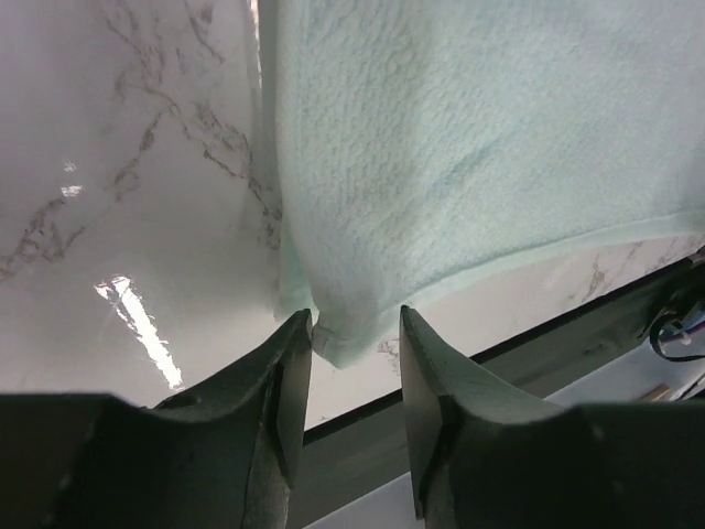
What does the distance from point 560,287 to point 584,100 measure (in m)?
0.136

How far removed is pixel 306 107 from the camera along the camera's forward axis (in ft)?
0.369

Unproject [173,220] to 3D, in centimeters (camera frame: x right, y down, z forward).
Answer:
(-5.1, -1.2, 11.8)

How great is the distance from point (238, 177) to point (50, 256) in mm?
51

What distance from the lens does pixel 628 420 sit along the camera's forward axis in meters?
0.033

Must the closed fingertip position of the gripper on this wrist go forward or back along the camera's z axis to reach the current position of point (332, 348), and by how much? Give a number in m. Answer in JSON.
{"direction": "forward", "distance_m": 0.018}

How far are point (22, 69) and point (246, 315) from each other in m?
0.094

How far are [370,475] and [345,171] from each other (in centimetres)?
25.3

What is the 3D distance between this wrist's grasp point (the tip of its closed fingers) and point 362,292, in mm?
14

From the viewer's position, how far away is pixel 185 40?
93 mm

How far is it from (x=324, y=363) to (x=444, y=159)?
0.106 metres

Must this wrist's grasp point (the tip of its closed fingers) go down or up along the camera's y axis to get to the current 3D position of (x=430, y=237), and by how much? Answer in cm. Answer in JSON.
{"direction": "up", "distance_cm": 2.9}

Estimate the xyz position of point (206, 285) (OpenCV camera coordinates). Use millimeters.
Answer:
(-49, 6, 138)

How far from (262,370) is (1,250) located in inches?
2.79

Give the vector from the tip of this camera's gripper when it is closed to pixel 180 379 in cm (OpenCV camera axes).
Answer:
(-6.5, 2.4, 1.1)

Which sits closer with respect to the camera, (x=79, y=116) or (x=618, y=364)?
(x=79, y=116)

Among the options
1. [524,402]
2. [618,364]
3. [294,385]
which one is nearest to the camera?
[524,402]

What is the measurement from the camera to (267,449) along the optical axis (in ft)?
0.259

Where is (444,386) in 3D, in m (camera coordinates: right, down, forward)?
(0.017, 0.024, 0.085)

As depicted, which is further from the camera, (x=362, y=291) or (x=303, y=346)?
(x=362, y=291)

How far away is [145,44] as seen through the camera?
0.090m

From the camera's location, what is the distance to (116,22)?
0.280 feet

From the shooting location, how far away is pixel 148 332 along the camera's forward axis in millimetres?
139

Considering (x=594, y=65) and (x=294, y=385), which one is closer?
(x=294, y=385)

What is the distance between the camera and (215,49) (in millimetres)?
96

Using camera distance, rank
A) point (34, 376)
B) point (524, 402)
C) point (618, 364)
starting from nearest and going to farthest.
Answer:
point (524, 402) < point (34, 376) < point (618, 364)

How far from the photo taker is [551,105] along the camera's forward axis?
151 mm
